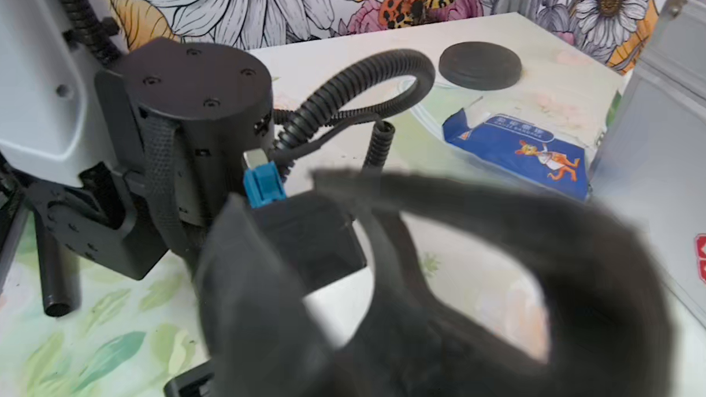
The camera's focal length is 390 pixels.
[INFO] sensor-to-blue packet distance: 14 inches
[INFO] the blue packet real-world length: 5 inches
